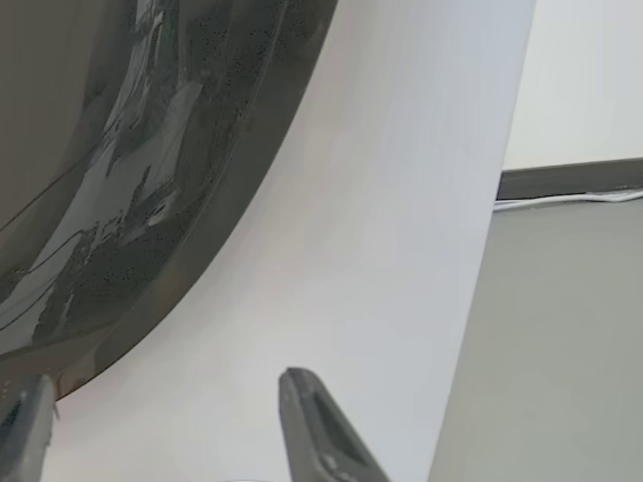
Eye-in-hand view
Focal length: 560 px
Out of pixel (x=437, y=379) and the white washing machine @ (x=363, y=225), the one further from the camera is pixel (x=437, y=379).
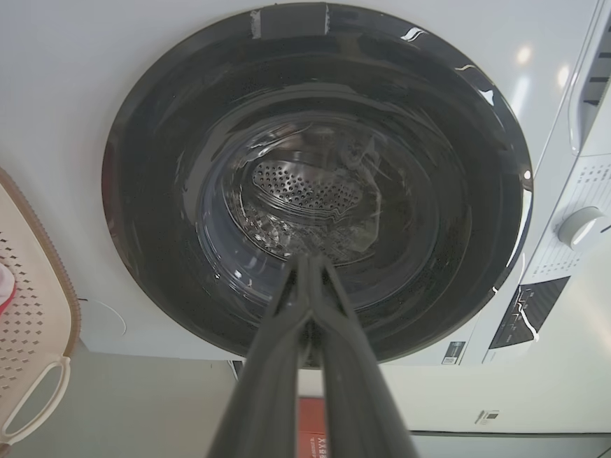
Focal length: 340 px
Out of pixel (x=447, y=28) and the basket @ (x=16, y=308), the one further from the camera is the basket @ (x=16, y=308).
